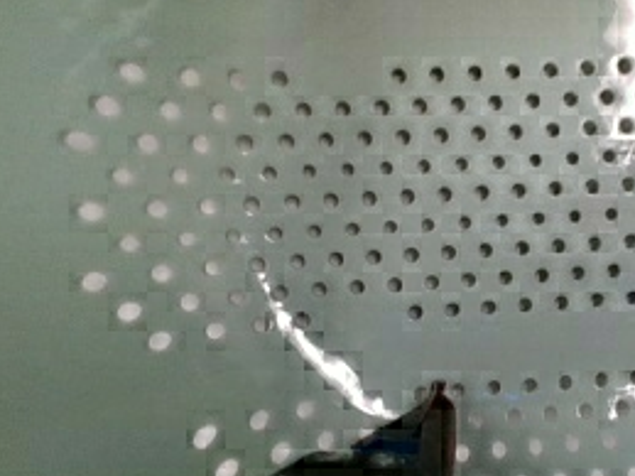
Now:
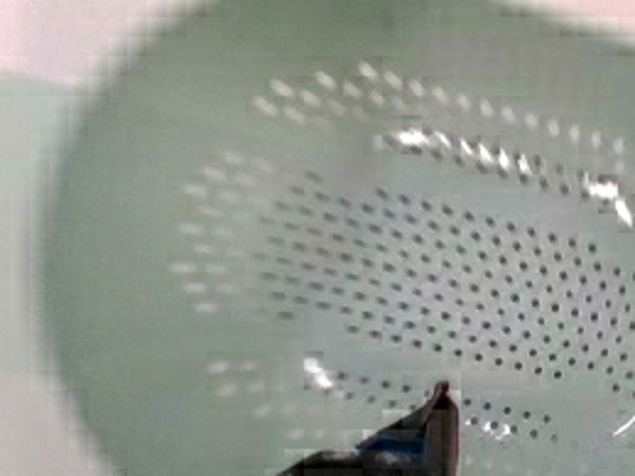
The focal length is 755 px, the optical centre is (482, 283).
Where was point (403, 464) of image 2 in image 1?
on the gripper
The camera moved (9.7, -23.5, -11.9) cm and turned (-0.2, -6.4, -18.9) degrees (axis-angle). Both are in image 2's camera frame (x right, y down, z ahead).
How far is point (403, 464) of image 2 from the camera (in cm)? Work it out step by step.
Same point in image 1: it moves with the camera, so can't triangulate
Estimated depth ≈ 12.2 cm
